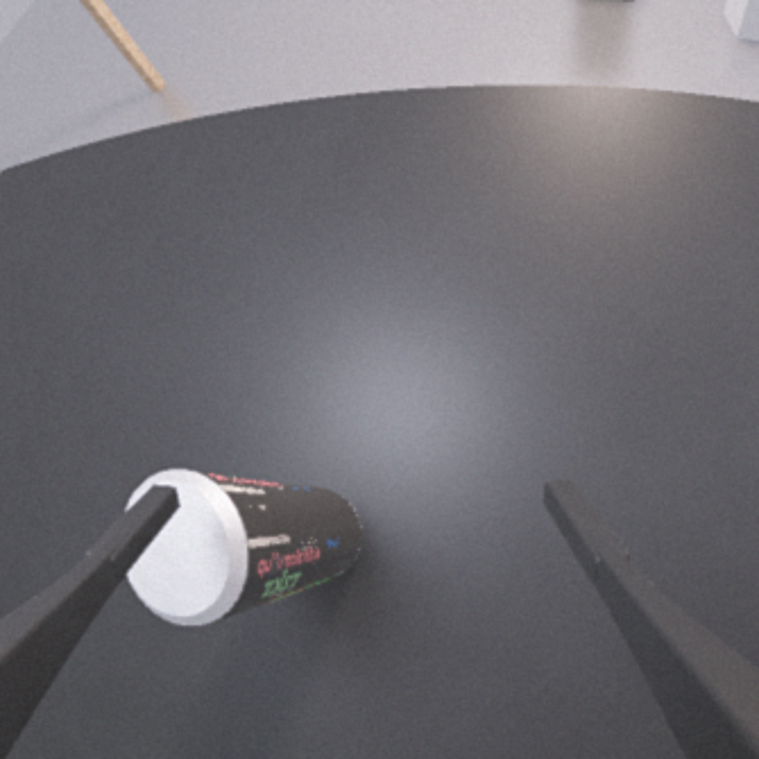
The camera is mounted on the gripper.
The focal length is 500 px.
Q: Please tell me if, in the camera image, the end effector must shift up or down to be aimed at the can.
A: down
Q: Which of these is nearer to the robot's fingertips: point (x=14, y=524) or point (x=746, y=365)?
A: point (x=746, y=365)
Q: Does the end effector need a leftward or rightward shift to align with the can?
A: left
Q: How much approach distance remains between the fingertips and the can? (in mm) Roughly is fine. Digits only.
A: 13
